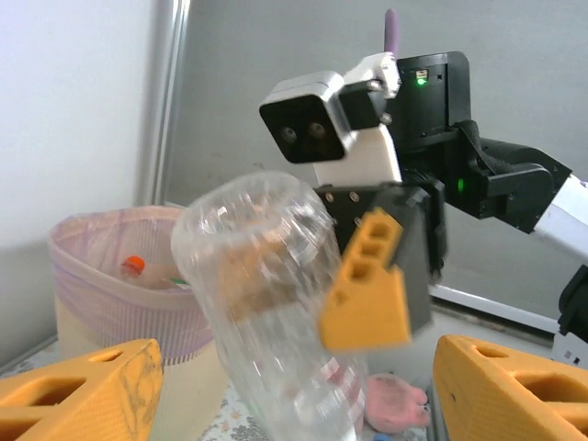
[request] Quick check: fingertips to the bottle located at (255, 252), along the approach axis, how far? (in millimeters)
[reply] Still 34 millimeters.
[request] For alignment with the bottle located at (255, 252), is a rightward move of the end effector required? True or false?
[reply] false
